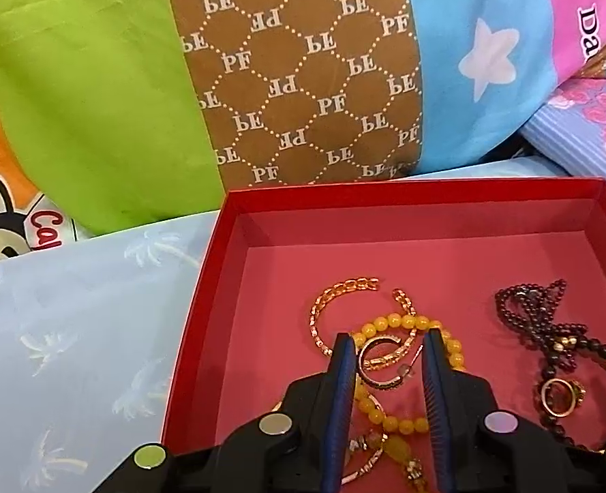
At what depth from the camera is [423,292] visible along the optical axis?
238mm

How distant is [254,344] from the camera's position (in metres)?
0.234

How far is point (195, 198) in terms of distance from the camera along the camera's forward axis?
0.950ft

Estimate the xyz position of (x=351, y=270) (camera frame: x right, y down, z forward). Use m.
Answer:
(0.030, 0.015, 0.258)

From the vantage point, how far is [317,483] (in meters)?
0.067

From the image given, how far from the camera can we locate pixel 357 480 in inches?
6.80

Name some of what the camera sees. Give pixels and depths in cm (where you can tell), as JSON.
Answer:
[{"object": "small gold hoop earring", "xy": [383, 361]}, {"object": "gold chain-link bangle", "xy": [332, 304]}, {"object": "shallow red cardboard tray", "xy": [223, 270], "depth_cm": 23.6}, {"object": "yellow bracelets", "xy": [386, 420]}]

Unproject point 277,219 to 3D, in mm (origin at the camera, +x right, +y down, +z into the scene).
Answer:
(-16, -17, 265)

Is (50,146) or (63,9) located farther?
(50,146)

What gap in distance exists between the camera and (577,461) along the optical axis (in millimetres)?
63

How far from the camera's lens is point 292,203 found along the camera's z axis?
25.5 centimetres

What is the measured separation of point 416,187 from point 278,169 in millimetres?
94

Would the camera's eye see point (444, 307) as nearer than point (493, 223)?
Yes

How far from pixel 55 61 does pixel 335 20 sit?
17.8cm

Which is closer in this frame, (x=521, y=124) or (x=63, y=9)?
(x=63, y=9)

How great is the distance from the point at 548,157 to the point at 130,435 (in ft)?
1.212

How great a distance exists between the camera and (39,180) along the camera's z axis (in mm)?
266

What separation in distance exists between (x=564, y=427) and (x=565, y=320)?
0.069m
